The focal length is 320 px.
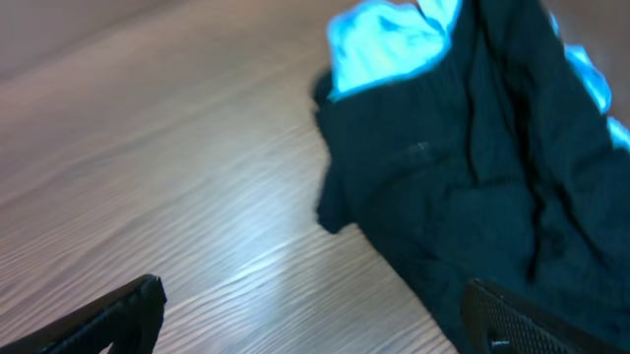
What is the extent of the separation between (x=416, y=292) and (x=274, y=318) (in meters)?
0.172

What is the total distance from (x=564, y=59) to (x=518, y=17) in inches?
3.19

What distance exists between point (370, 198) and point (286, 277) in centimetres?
14.2

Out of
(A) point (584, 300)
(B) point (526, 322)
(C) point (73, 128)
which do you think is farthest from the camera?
(C) point (73, 128)

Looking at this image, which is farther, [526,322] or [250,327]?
[250,327]

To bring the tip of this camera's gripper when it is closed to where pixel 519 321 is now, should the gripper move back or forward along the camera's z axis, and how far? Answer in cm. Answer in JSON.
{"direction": "back", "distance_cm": 2.6}

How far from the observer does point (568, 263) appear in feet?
1.210

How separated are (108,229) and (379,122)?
0.360m

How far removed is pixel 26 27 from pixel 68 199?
21.7 cm

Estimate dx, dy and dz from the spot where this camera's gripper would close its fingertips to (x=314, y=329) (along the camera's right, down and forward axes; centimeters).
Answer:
(0.3, 15.0, 28.6)

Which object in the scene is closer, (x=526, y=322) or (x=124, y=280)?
(x=526, y=322)

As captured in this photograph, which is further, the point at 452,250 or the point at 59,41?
the point at 59,41

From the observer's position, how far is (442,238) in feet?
1.261

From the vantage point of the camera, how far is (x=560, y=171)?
1.276ft

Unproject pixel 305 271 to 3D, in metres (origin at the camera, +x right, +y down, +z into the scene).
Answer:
(-0.008, 0.118, 0.391)

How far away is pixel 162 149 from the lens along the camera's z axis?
409mm

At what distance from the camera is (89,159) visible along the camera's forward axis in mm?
402

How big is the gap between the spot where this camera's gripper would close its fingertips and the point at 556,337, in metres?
0.058

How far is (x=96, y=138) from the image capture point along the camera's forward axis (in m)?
0.408

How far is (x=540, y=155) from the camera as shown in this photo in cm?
39.7

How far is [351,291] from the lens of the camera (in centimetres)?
39.0

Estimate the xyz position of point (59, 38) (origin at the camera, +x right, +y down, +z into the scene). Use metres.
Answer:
(-0.333, -0.181, 0.417)

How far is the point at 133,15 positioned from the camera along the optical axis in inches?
17.32

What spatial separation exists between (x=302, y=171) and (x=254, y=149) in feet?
0.225

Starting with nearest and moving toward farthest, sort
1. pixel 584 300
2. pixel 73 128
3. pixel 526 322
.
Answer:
pixel 526 322
pixel 584 300
pixel 73 128

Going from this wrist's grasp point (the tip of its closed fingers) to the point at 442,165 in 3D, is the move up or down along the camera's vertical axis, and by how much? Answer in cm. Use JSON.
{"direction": "up", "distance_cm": 4.7}

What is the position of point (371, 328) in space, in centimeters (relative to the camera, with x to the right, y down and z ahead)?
(7.2, 18.5, 38.4)
